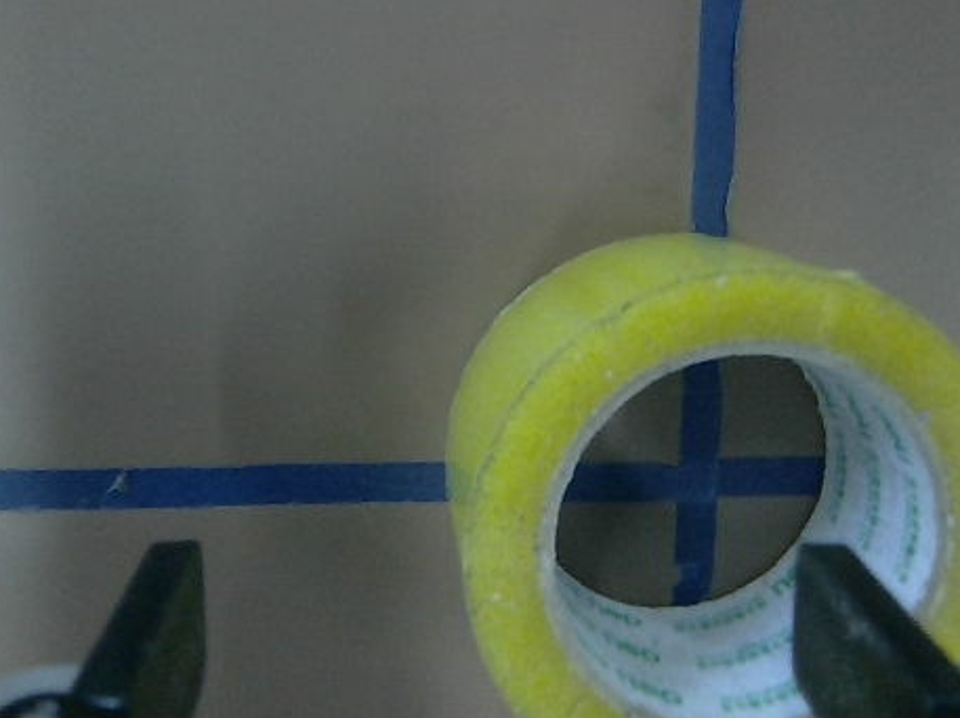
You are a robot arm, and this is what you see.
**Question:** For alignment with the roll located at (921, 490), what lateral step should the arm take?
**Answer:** right by 9.2 centimeters

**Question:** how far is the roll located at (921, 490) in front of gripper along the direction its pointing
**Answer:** 4.3 centimeters

